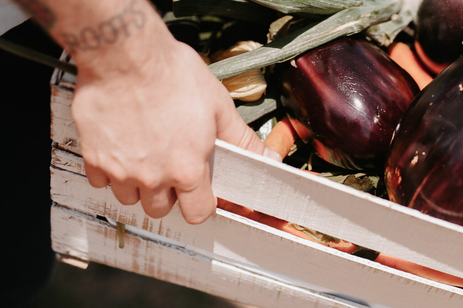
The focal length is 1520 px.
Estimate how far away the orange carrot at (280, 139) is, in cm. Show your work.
Edges: (289, 120), (266, 145)
Actual span: about 2.4 cm
Span in the image = sqrt((289 - 266)^2 + (145 - 120)^2) = 34 px
Depth = focal length * actual span / span in the image = 1520 * 2.4 / 34 = 107.3 cm
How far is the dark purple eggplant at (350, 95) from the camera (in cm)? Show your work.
Edges: (284, 71), (397, 123)
Actual span: about 8.5 cm
Span in the image = sqrt((397 - 284)^2 + (123 - 71)^2) = 124 px
Depth = focal length * actual span / span in the image = 1520 * 8.5 / 124 = 104.2 cm
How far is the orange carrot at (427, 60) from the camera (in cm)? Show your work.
Edges: (414, 41), (449, 64)
Actual span: about 3.1 cm
Span in the image = sqrt((449 - 414)^2 + (64 - 41)^2) = 42 px
Depth = focal length * actual span / span in the image = 1520 * 3.1 / 42 = 112.2 cm
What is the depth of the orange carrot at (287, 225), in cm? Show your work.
Edges: (216, 202), (356, 250)
Actual span: about 10.0 cm
Span in the image = sqrt((356 - 216)^2 + (250 - 202)^2) = 148 px
Depth = focal length * actual span / span in the image = 1520 * 10.0 / 148 = 102.7 cm
